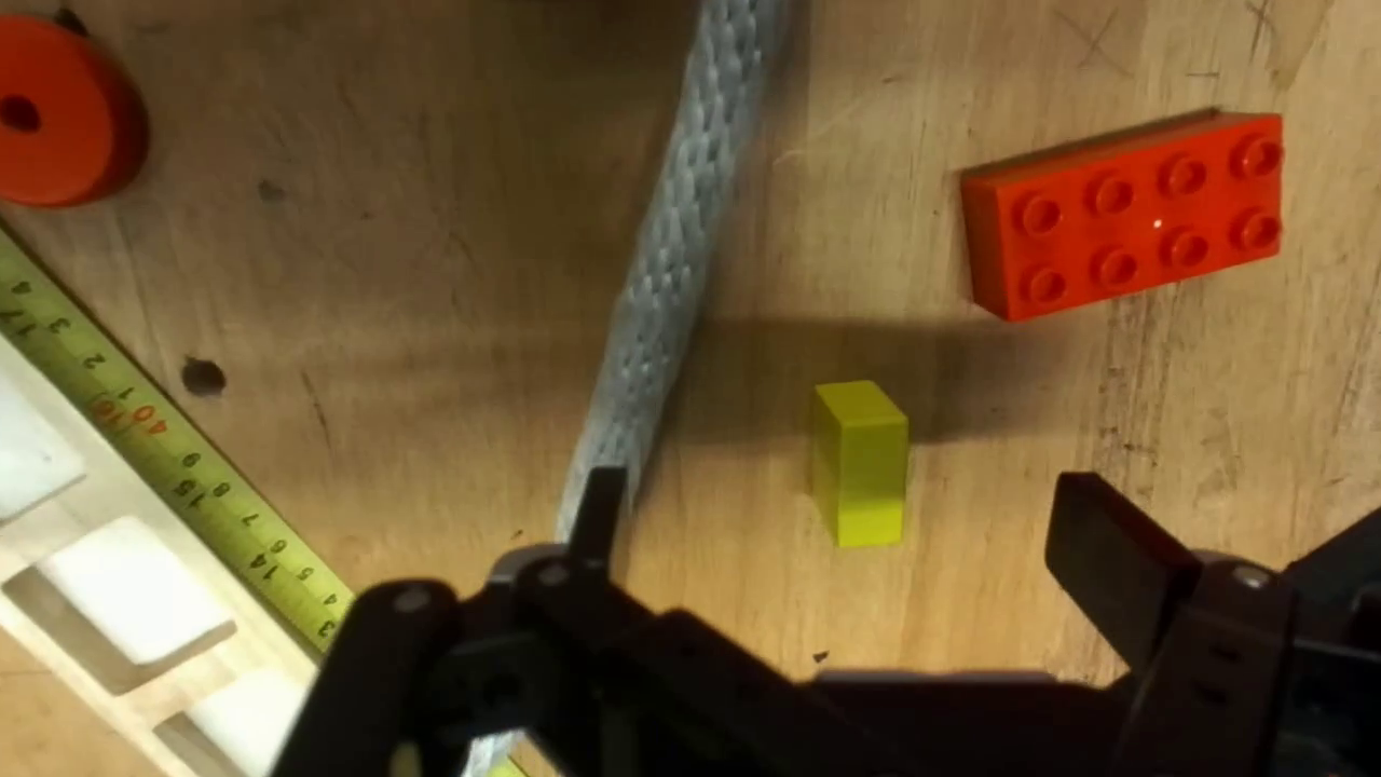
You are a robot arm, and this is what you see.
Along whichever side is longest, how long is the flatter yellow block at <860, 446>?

1.6 in

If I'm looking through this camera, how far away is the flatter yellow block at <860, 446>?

7.0 in

